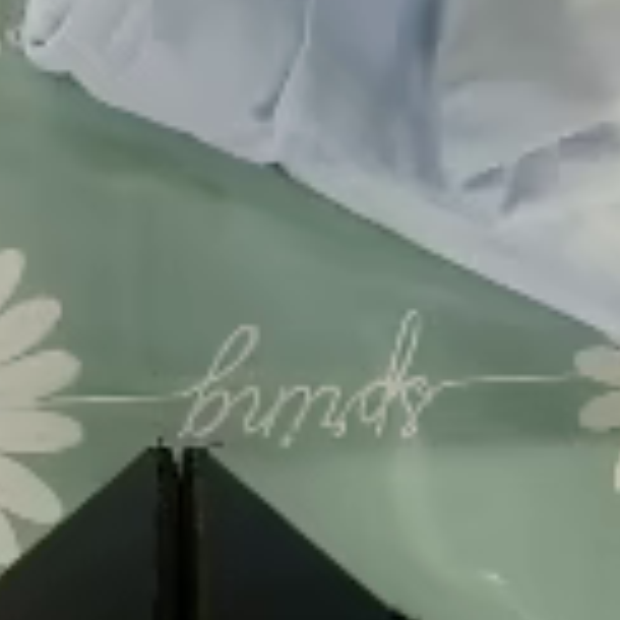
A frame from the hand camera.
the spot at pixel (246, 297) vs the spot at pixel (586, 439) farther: the spot at pixel (586, 439)
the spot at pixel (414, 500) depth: 43.7 centimeters
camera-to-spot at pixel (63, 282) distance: 38.1 centimeters
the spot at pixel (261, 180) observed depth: 41.6 centimeters
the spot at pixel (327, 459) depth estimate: 42.2 centimeters
